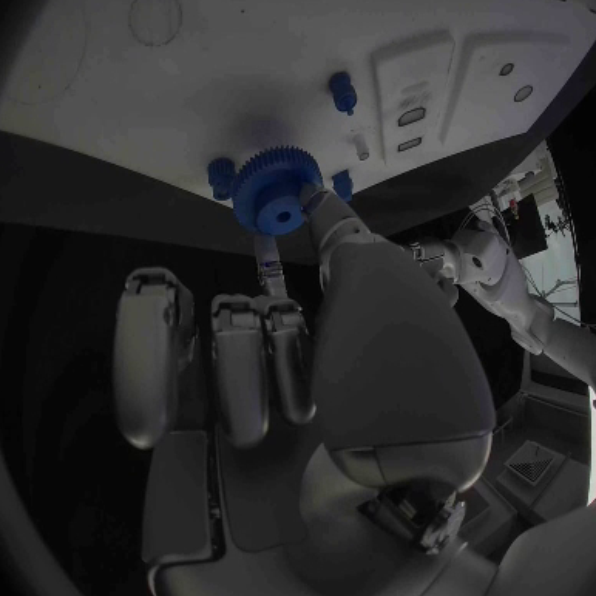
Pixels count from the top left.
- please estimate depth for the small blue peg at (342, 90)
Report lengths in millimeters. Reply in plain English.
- Relative to the camera, the small blue peg at (342, 90) sits at a depth of 90 mm.
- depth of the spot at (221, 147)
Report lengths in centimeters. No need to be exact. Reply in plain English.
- The camera is separated from the spot at (221, 147) by 12 cm.
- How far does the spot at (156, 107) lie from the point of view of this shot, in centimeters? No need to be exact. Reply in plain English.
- The depth of the spot at (156, 107) is 8 cm.
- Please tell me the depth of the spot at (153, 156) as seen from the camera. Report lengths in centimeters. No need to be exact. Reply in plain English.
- From the lens, the spot at (153, 156) is about 11 cm away.
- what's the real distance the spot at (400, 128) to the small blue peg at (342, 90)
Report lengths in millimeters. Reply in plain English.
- Going straight from the spot at (400, 128) to the small blue peg at (342, 90) covers 74 mm.
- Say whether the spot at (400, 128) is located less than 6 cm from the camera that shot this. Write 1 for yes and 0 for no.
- 0
